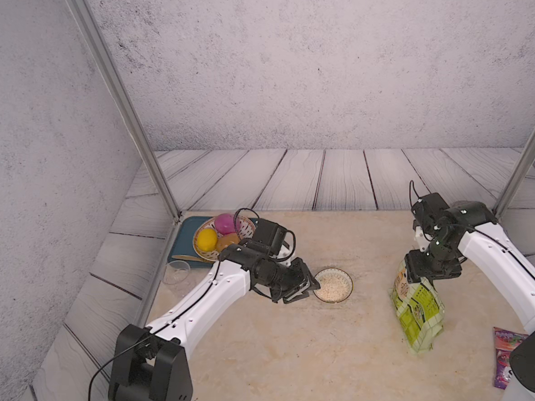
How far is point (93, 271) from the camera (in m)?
0.82
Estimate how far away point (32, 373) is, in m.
0.66
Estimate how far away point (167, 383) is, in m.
0.43
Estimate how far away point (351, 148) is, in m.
1.08
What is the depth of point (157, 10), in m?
0.79
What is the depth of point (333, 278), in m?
1.00
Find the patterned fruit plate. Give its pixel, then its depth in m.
(246, 223), 1.162 m
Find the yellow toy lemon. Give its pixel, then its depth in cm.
(207, 238), 109.4 cm
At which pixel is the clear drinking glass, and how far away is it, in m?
(174, 272), 1.030 m
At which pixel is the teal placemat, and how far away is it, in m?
(182, 244), 1.137 m
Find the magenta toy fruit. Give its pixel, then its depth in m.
(225, 223), 1.117 m
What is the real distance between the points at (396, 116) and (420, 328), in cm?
59.8
